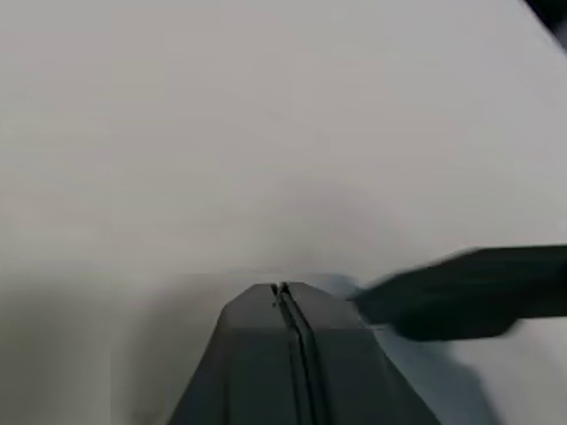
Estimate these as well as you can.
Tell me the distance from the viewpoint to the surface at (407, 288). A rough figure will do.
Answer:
I'd estimate 176mm.
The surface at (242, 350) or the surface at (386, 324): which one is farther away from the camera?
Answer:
It's the surface at (386, 324).
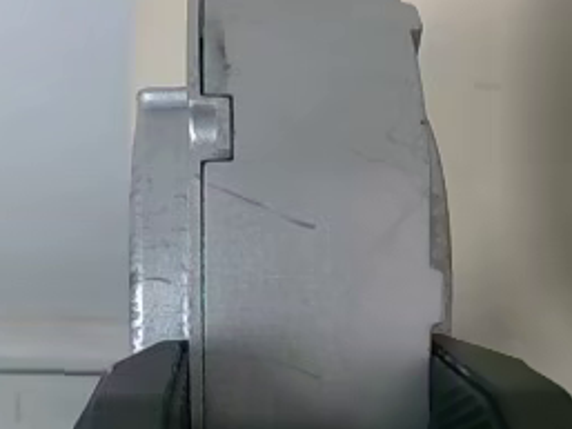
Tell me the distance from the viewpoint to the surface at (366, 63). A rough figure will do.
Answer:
I'd estimate 101mm.
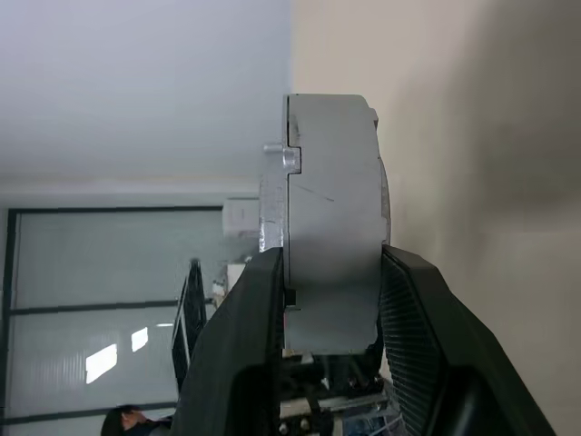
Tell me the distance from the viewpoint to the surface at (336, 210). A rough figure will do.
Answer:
I'd estimate 91mm.
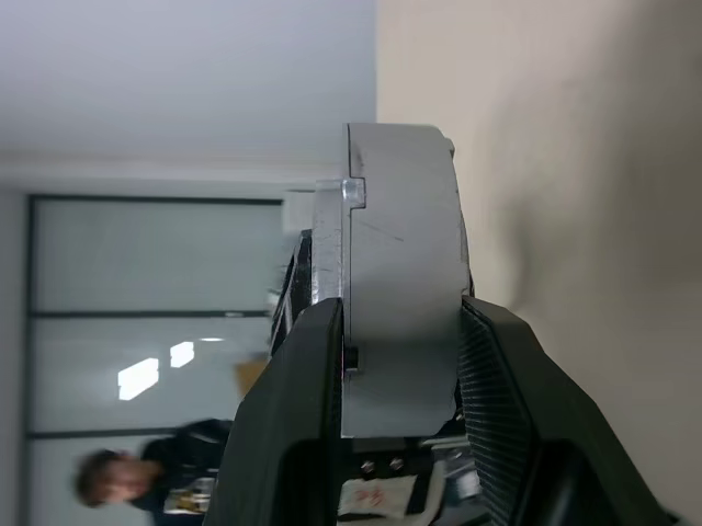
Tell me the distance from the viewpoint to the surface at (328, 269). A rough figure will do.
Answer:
I'd estimate 103mm.
